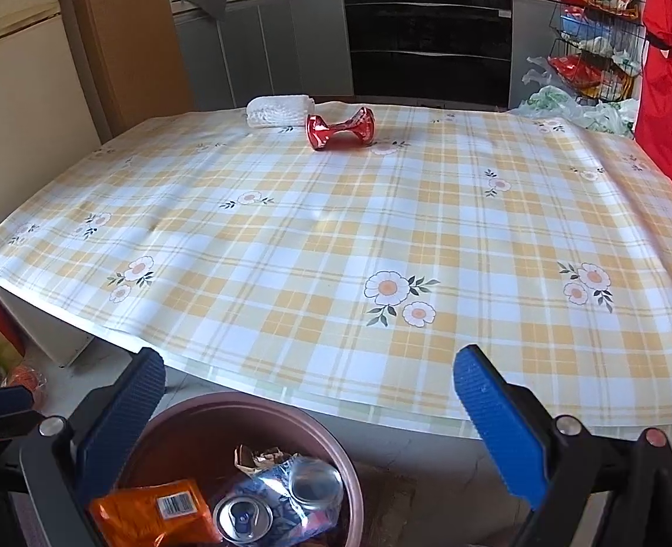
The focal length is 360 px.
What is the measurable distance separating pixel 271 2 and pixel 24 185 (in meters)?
1.501

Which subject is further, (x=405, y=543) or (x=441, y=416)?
(x=405, y=543)

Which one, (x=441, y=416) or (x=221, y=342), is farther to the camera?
(x=221, y=342)

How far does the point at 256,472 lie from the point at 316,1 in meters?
2.082

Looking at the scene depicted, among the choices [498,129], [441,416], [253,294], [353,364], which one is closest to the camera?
[441,416]

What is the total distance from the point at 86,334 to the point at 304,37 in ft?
6.059

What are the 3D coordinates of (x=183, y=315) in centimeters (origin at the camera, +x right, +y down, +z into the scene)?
(-13.7, 4.0, 30.6)

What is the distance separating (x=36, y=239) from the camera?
427 mm

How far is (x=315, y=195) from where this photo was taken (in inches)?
16.81

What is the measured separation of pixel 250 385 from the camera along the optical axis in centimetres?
26.2

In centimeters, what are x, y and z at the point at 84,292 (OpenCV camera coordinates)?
(-28.2, 2.6, 33.7)

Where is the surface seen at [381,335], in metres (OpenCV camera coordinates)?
(0.036, 0.048, 0.277)

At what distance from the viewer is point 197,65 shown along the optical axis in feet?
3.610

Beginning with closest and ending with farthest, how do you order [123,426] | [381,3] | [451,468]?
[123,426]
[451,468]
[381,3]

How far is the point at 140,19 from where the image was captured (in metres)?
0.700

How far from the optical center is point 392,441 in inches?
24.92

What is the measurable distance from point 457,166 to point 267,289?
12.01 inches

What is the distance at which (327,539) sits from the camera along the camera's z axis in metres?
0.291

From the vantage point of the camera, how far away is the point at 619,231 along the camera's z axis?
0.332 m

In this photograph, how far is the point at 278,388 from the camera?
254 mm

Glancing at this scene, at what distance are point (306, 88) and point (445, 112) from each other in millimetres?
1627

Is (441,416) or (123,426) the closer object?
(123,426)

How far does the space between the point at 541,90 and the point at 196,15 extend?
132.7cm
